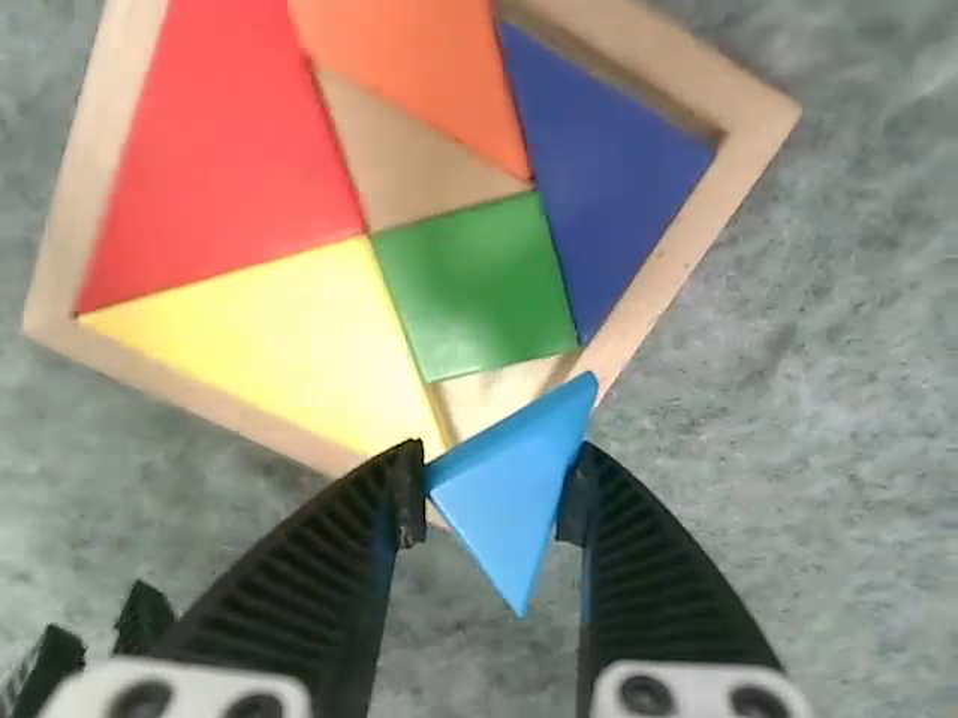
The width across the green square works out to 3.6 centimeters.
